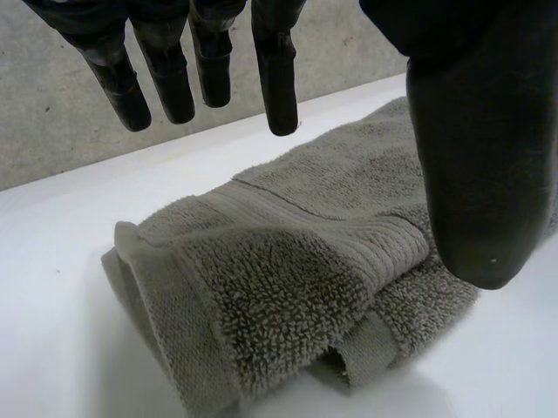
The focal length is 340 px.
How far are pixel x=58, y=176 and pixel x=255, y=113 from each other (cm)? 37.3
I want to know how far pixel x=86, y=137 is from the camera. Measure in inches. 22.0
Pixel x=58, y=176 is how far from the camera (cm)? 54.0
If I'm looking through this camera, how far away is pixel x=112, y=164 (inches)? 22.0
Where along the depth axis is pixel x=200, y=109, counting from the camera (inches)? 25.3
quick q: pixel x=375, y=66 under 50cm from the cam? Nope
